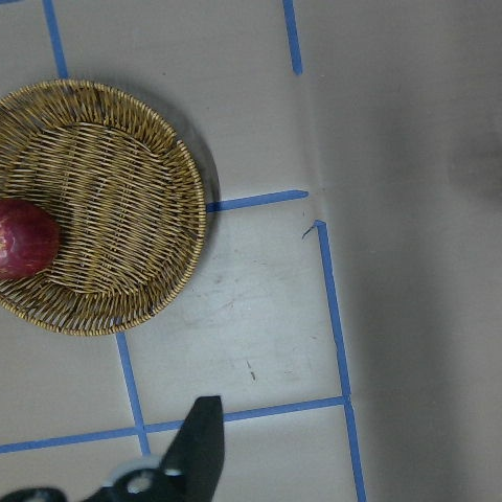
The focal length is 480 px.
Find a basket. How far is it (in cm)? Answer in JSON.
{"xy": [74, 146], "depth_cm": 49.7}
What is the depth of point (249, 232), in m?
0.519
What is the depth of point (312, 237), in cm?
52.1
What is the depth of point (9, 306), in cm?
48.5
